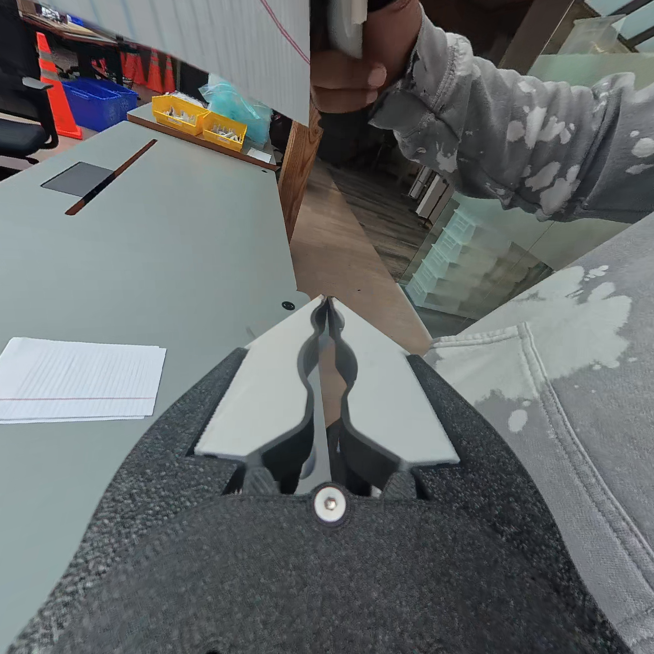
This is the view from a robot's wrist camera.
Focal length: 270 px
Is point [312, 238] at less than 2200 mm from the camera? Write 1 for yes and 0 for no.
0

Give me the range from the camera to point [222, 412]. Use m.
around 0.074 m

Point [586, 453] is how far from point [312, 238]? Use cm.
around 303.3 cm

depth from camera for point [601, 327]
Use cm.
around 21.1 cm

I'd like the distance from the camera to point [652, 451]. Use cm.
around 16.9 cm

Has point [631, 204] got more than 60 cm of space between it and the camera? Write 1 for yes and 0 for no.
0

